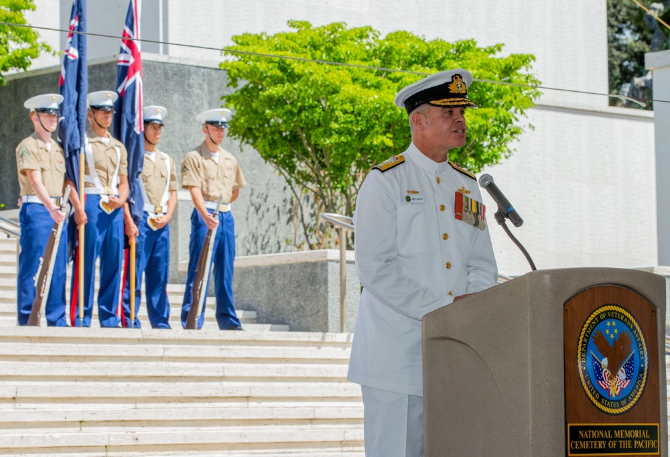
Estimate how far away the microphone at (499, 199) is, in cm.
676.6
